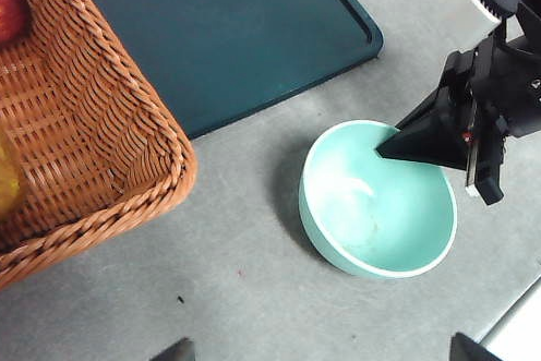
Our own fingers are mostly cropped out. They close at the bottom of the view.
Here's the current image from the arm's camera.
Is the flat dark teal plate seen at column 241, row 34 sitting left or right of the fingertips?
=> Left.
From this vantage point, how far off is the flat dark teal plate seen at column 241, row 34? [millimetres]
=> 419 mm.
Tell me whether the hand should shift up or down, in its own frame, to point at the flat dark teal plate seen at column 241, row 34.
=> Up.
